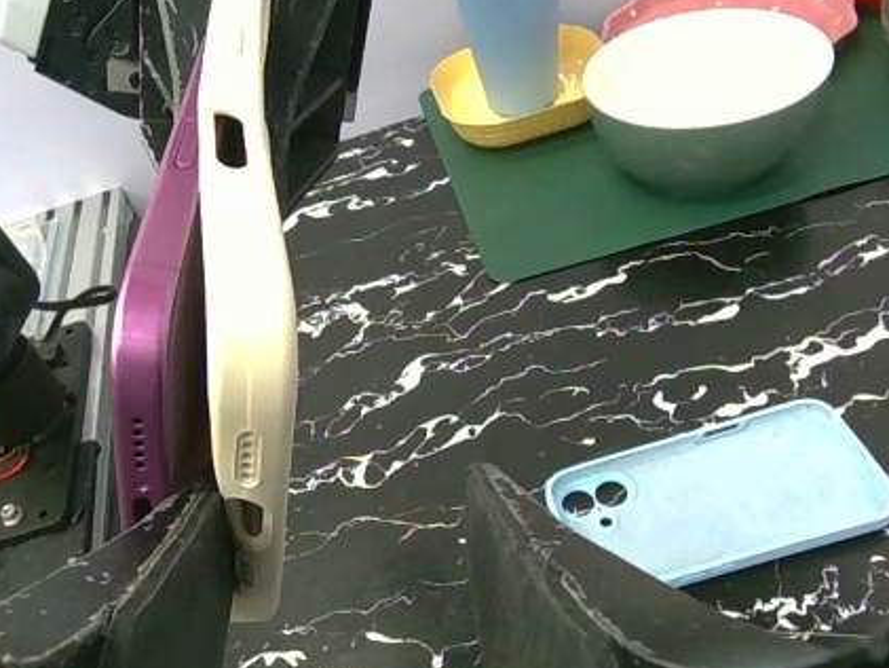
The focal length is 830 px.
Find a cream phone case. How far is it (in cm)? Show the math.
Location: (250, 288)
Opposite edges: (206, 297), (292, 293)
Size in pixels = sqrt((292 - 206)^2 + (297 - 293)^2) = 86 px
Real size: about 1.1 cm
Distance from the camera = focal length * real size / size in pixels = 830 * 1.1 / 86 = 10.6 cm
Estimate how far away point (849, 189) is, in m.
0.538
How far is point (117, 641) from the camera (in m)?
0.077
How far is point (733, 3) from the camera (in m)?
0.711
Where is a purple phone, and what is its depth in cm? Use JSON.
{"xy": [161, 303], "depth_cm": 10.7}
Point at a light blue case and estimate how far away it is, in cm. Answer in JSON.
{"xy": [776, 483], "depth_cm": 40.2}
